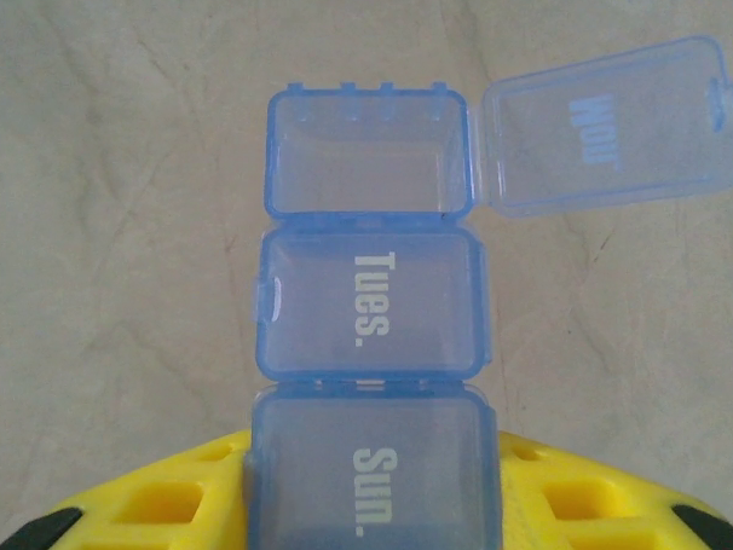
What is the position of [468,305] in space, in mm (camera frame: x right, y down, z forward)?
(17, 5, 81)

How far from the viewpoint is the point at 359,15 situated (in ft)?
0.719

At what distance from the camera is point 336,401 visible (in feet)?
0.248

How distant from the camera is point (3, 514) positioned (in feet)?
0.537

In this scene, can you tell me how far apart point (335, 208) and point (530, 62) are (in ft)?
0.687

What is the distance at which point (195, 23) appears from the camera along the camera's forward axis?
0.196 metres

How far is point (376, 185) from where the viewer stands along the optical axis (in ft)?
0.287

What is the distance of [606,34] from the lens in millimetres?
264

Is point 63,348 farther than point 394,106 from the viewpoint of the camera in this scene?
Yes

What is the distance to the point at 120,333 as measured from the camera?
179 millimetres

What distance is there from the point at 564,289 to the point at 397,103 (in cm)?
18.8

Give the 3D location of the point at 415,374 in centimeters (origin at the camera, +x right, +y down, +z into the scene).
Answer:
(0.8, 1.6, 7.8)

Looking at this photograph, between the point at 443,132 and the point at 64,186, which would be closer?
the point at 443,132

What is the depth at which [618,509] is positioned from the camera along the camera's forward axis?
6.9 cm

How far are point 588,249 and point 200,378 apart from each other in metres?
0.201

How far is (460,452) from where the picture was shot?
0.075m

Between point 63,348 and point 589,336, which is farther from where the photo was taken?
point 589,336

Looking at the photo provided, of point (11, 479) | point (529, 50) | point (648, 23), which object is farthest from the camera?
point (648, 23)

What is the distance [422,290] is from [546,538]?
40mm

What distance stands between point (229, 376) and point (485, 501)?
13.9 cm

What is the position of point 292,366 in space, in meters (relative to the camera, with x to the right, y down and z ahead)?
(-0.012, 0.015, 0.077)

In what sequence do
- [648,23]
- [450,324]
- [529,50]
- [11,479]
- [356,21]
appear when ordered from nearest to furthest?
[450,324] → [11,479] → [356,21] → [529,50] → [648,23]

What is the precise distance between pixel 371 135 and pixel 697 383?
0.897ft
